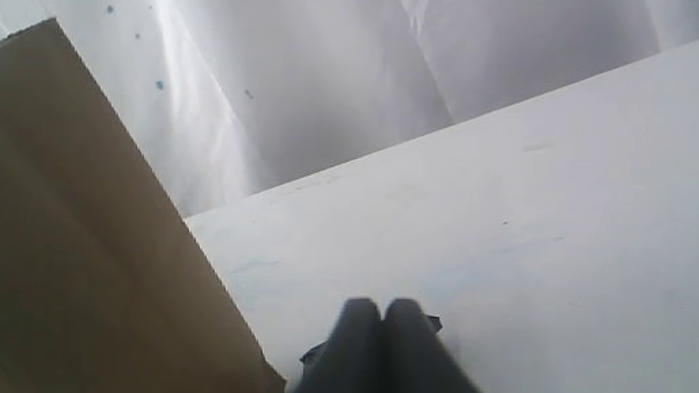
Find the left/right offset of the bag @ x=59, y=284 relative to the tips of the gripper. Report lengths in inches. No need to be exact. left: 5
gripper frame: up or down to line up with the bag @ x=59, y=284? down
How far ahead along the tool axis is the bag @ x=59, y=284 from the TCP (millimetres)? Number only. 166
